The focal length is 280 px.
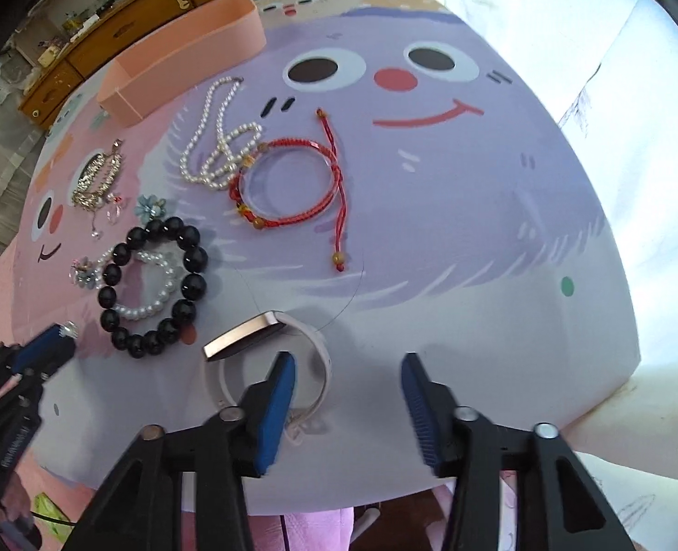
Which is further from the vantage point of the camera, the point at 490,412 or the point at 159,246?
the point at 159,246

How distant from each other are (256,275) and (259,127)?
0.104 metres

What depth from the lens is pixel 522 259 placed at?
5.48 inches

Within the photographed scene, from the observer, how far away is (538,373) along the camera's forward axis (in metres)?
0.124

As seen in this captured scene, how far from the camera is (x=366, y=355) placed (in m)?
0.136

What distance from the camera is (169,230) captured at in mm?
149

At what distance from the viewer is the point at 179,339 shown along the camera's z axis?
146 mm

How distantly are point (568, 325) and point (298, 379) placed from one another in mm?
163

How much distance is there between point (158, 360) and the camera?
0.473 ft

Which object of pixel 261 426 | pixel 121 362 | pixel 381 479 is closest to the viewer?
pixel 261 426

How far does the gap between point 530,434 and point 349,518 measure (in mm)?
326

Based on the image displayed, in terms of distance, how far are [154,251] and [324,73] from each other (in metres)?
0.182

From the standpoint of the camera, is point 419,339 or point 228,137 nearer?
point 419,339

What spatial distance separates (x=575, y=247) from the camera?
0.137m

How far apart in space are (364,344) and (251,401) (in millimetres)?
70

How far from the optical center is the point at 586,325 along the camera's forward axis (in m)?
0.126

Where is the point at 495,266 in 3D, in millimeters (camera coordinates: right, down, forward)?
(87, -6, 140)

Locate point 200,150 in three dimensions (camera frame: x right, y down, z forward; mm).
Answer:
(-102, -92, 175)

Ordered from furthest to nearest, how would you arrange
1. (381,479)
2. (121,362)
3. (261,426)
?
(121,362) > (381,479) > (261,426)

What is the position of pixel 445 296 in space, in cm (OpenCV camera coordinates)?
(5.5, 1.0, 13.9)

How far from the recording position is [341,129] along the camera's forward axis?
6.55 inches

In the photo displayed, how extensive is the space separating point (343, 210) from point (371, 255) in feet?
0.094
